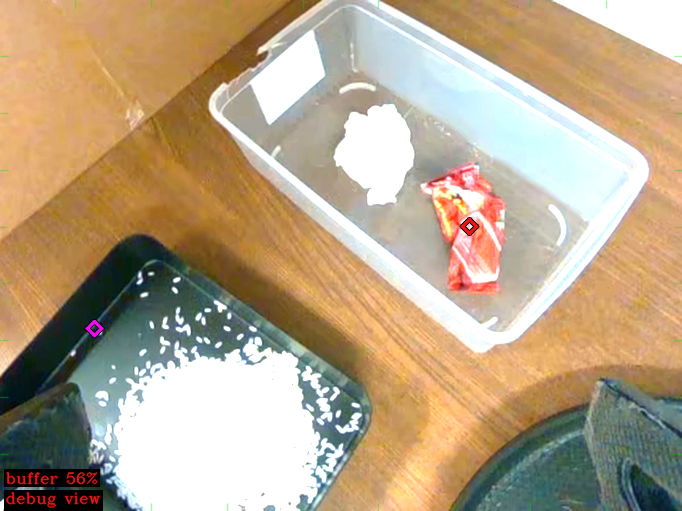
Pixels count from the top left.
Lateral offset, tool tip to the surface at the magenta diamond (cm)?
22.3 centimetres left.
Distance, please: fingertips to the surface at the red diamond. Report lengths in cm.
Approximately 35.7 centimetres.
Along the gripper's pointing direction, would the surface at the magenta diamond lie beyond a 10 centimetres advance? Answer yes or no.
Yes.
